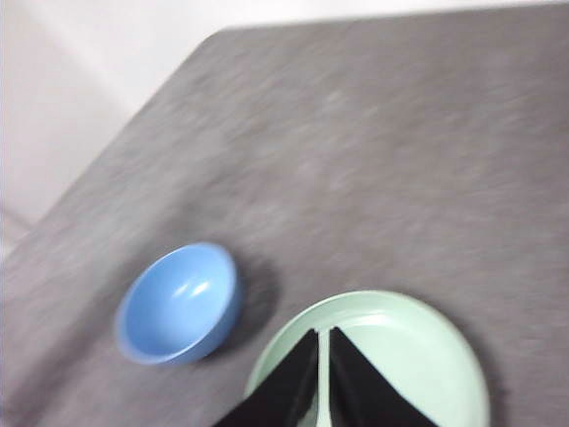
how much do i slide the jaws over and up or down so they're lined up on the plate at (x=418, y=350)
A. left: 8.2 cm and down: 15.9 cm
B. right: 8.2 cm and up: 15.9 cm
C. right: 8.2 cm and down: 15.9 cm
D. left: 8.2 cm and up: 15.9 cm
C
How far left/right must the TCP travel to sit in line with the bowl at (x=179, y=311)?
A. right: 16.3 cm
B. left: 16.3 cm
B
how much further forward from the jaw tips to the bowl at (x=179, y=311)
A. 18.5 cm
B. 33.8 cm
C. 112.7 cm
D. 61.7 cm
B
